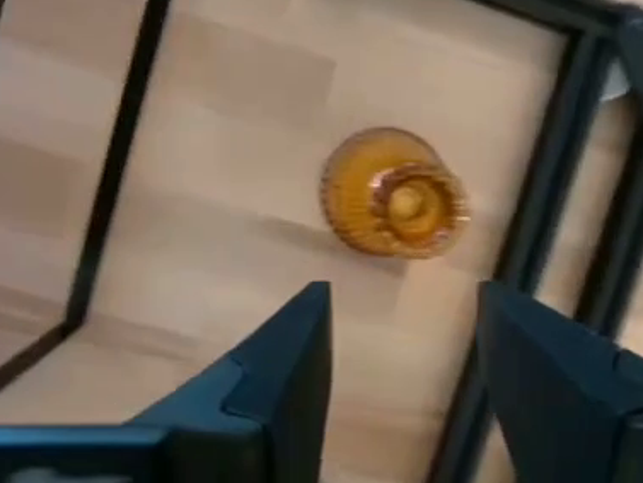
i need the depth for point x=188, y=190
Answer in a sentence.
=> The depth is 292 mm.
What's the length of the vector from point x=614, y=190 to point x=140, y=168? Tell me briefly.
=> Around 261 mm, point to point.
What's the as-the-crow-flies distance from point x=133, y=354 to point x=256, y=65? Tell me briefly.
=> About 166 mm apart.
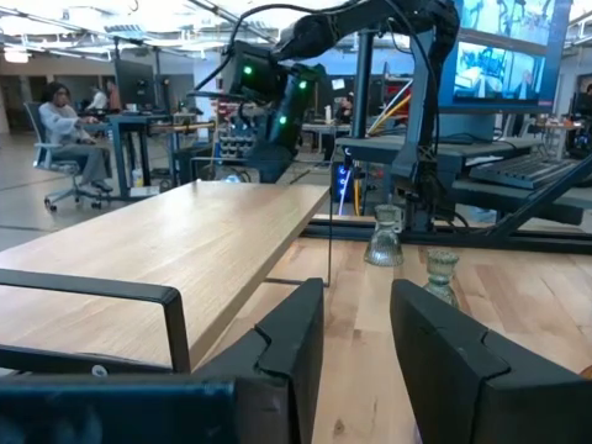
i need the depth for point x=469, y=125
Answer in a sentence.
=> The depth is 1173 mm.
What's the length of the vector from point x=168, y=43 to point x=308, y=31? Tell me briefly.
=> Around 4432 mm, point to point.
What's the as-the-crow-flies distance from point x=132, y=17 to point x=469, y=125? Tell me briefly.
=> About 4349 mm apart.
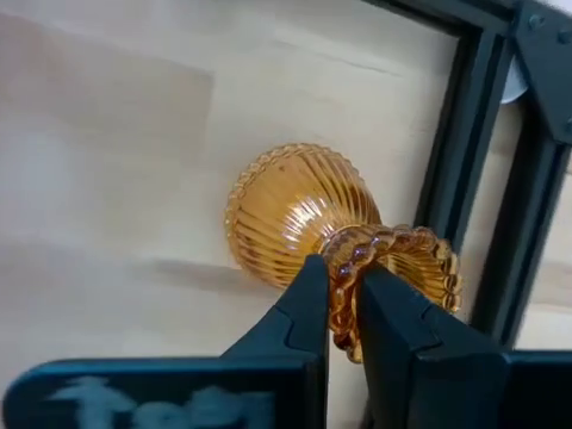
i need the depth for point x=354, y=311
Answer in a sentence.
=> The depth is 92 mm.
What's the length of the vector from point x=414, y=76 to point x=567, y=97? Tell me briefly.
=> Around 82 mm, point to point.
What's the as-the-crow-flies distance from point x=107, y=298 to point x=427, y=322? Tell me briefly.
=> About 156 mm apart.
